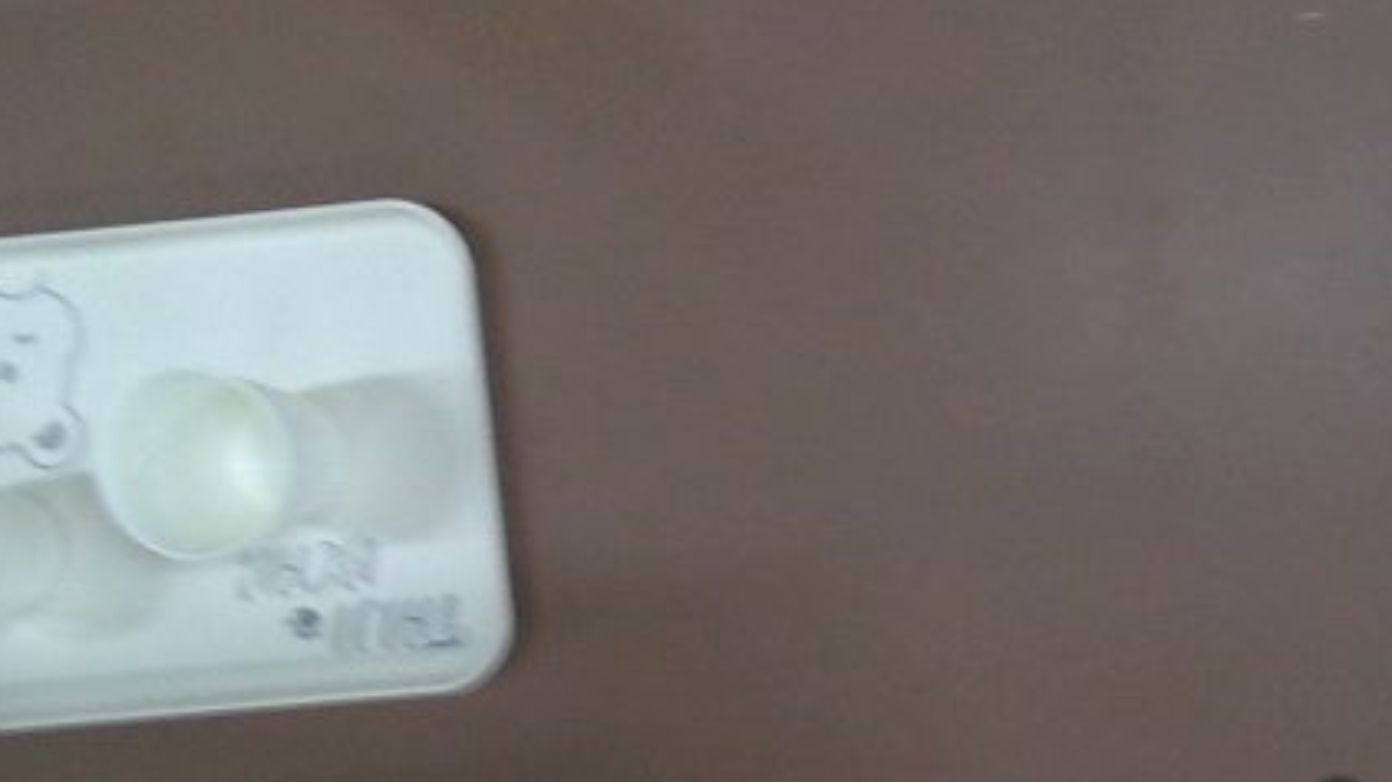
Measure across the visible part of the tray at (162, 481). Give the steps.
Actual span ≈ 22.6 cm
Opposite edges: (137, 224), (185, 713)
Apparent span = sqrt((185 - 137)^2 + (713 - 224)^2) = 491 px
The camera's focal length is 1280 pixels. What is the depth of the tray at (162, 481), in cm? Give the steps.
Distance from the camera = focal length * actual span / apparent span = 1280 * 22.6 / 491 = 58.9 cm
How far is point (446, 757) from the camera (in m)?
0.59
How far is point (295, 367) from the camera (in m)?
0.58
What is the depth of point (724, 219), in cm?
57.2
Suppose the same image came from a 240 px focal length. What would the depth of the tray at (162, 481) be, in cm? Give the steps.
Distance from the camera = focal length * actual span / apparent span = 240 * 22.6 / 491 = 11.0 cm
